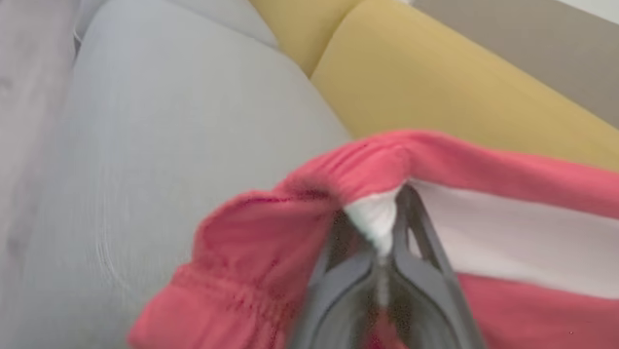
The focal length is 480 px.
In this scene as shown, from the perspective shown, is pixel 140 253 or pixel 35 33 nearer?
pixel 140 253

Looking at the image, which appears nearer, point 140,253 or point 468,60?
point 140,253

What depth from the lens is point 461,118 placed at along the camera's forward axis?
36.55 inches

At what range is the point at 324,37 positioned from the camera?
1.579 meters

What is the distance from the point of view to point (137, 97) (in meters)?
0.764

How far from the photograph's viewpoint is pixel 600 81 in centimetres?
99.7

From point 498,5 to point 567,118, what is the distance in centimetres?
71.2

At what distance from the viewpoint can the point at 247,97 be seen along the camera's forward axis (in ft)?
3.060

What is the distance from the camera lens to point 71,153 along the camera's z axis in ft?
2.261

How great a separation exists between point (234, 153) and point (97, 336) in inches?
12.78

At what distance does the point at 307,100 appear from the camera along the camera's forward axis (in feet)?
3.765

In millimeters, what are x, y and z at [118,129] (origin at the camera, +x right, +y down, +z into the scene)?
(-254, -61, 678)

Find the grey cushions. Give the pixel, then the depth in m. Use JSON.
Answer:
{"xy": [176, 130], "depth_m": 0.711}

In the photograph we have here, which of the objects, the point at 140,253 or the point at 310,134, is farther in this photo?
the point at 310,134

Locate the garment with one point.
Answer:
(595, 345)

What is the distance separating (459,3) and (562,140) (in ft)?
3.034

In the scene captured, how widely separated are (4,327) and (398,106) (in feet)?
2.761

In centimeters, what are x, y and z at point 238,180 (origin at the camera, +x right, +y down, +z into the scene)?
(-9.1, 0.8, 65.3)

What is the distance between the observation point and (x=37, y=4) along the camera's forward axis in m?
1.830
